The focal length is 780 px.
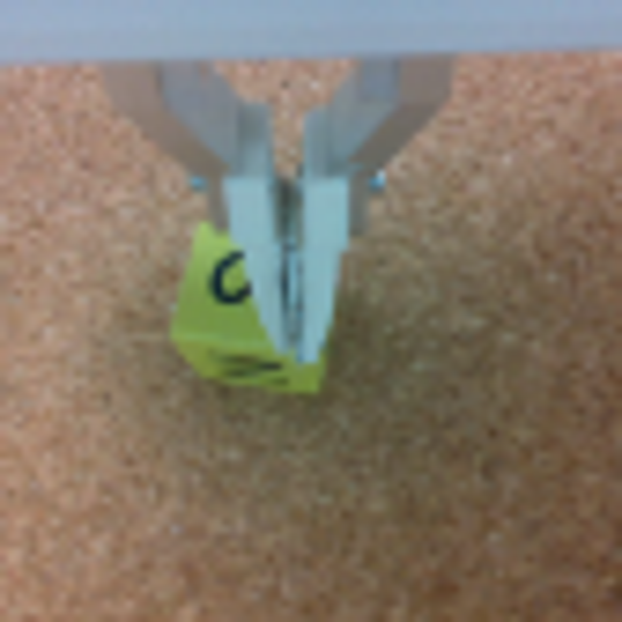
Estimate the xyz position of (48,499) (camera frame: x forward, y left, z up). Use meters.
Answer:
(0.215, 0.074, -0.051)

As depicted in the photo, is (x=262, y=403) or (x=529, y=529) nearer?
(x=529, y=529)

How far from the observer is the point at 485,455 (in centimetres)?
20.7

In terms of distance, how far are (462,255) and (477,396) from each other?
0.044 metres

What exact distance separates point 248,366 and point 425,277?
6.3cm

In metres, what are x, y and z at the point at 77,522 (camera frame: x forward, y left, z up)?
(0.211, 0.065, -0.057)

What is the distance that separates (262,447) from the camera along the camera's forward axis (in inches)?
8.43

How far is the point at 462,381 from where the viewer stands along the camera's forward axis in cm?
21.5

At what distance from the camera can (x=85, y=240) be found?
249 millimetres

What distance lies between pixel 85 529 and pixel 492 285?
13.2cm

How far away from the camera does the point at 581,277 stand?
0.735 ft

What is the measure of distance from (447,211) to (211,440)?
0.324ft

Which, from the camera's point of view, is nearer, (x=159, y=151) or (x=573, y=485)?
(x=573, y=485)

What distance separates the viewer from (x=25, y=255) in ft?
0.816

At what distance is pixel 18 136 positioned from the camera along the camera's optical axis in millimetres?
269

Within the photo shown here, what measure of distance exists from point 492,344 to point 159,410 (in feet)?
0.315

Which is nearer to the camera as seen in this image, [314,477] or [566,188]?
[314,477]

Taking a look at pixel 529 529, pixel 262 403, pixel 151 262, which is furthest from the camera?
pixel 151 262

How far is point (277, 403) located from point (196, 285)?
0.048m

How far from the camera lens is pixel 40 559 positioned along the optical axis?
208mm

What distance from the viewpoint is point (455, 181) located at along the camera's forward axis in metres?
0.242

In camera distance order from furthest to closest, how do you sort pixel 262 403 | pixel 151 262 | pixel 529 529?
pixel 151 262 > pixel 262 403 > pixel 529 529

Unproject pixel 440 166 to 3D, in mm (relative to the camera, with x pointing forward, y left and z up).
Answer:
(245, -38, 46)
